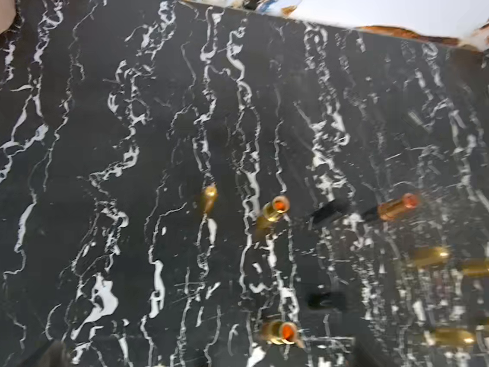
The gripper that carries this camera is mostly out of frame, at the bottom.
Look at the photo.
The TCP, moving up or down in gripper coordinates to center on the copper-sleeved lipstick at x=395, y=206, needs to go 7 centimeters down.
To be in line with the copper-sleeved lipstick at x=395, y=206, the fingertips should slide 20 centimeters right.
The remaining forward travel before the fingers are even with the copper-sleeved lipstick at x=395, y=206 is 21 centimeters.
